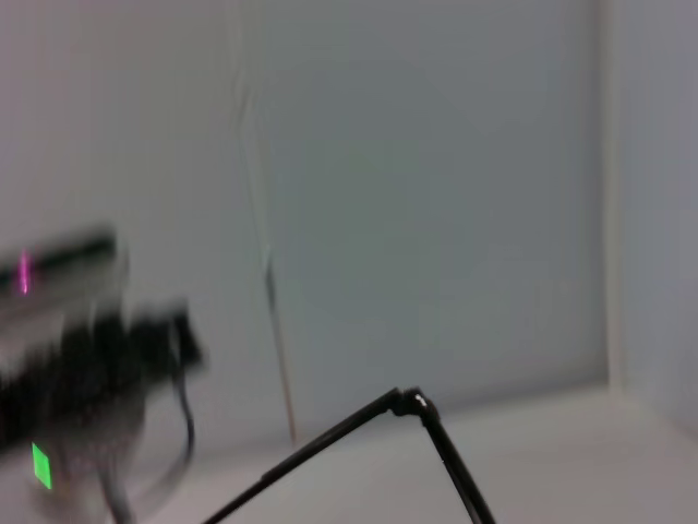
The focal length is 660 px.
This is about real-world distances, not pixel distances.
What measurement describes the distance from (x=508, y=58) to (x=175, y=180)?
38.0cm

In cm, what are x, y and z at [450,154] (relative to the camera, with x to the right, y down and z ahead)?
(10.5, -12.2, 73.7)

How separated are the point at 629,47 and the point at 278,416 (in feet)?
1.802

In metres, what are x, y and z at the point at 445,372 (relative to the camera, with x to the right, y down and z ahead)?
(0.107, 0.132, 0.797)

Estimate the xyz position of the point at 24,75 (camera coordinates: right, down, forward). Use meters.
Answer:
(-0.318, -0.180, 0.638)

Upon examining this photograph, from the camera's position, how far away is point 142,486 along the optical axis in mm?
791

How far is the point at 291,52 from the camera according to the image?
0.678 metres

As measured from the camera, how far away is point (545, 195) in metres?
0.770

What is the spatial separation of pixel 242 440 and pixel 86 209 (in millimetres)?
312

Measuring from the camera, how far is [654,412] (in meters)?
0.748

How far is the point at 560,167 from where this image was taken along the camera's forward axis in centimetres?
76.5

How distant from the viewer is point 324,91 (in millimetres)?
694

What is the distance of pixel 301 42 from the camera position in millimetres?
677

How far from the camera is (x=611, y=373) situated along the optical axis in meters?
0.817

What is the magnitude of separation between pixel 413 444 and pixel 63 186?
483 mm

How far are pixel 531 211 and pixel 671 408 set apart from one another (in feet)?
0.854

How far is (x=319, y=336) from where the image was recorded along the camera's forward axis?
757mm

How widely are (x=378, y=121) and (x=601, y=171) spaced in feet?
0.861
